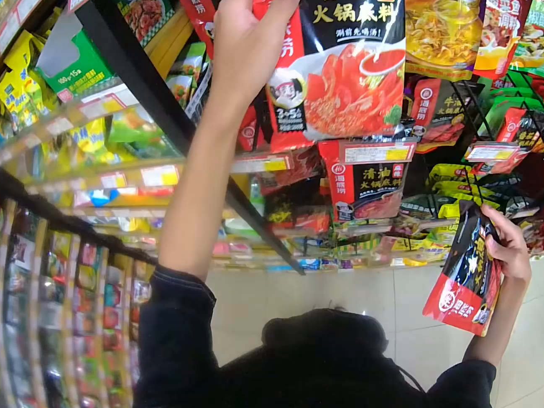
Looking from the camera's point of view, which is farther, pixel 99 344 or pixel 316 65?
pixel 99 344

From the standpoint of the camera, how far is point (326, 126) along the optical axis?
0.811 feet

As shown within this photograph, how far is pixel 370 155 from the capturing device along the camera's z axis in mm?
312

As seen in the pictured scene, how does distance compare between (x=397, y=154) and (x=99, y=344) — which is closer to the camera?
(x=397, y=154)

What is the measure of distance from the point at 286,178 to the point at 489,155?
40.8 centimetres

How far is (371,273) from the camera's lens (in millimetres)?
1383

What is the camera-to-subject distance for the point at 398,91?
217 millimetres

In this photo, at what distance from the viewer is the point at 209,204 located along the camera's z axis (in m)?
0.268

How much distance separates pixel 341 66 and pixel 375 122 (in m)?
0.071

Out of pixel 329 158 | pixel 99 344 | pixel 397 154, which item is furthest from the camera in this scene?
pixel 99 344

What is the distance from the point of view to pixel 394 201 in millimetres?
461

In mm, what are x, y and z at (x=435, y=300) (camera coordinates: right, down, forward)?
(184, 115, 236)

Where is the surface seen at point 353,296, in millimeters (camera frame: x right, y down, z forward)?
(482, 570, 1437)

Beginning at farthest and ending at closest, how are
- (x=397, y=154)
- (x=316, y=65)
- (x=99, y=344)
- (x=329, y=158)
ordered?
(x=99, y=344), (x=329, y=158), (x=397, y=154), (x=316, y=65)

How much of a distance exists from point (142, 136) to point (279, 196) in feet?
1.370

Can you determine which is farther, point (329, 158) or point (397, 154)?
point (329, 158)

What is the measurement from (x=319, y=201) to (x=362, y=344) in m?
0.419

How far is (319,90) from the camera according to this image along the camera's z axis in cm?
22.2

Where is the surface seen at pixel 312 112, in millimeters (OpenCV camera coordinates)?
(39, -90, 238)

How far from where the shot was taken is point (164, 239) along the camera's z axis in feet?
0.952

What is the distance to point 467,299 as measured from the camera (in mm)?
247

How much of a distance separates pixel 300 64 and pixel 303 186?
1.697 feet

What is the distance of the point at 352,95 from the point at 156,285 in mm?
322
